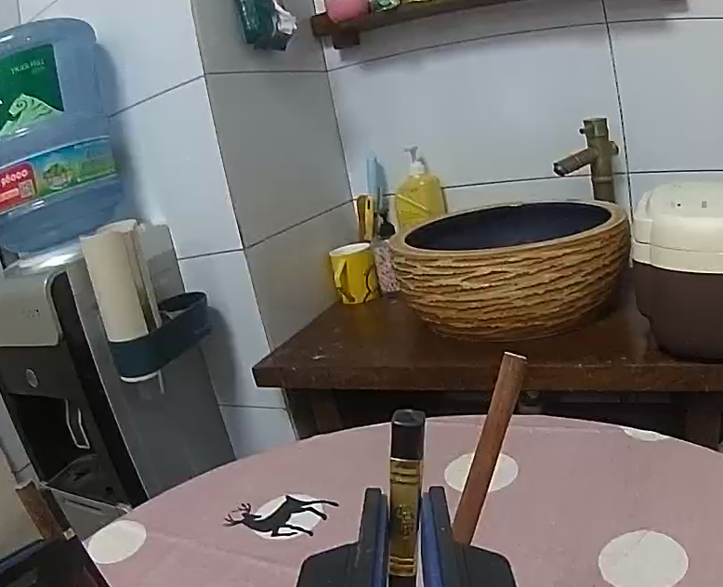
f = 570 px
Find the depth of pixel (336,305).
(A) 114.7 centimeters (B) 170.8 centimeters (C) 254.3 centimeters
A
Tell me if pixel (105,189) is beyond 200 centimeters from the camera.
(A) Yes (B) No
B
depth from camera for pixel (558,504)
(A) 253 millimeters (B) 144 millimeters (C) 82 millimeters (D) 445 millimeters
D
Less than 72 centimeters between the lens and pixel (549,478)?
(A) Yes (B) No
A
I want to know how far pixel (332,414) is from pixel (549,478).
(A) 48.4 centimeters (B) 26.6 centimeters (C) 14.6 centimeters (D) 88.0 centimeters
A
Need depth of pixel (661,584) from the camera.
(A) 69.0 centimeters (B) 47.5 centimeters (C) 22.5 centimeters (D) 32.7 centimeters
D
